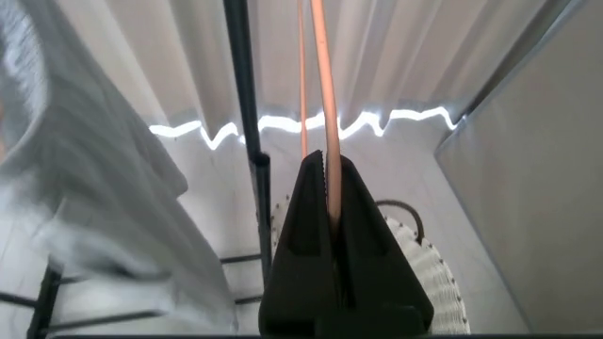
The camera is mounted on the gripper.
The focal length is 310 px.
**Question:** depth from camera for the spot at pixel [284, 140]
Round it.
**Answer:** 143 centimeters.

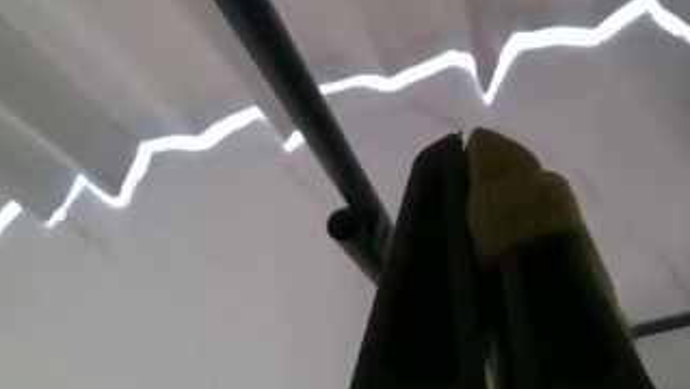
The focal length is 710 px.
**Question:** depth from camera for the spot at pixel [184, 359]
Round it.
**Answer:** 131 centimeters.

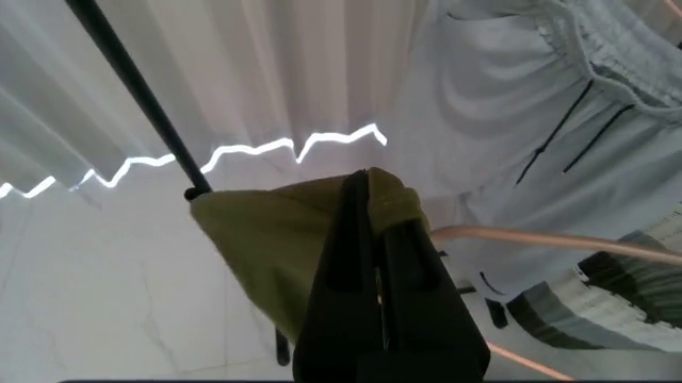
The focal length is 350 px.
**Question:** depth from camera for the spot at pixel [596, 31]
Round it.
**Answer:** 40 centimeters.

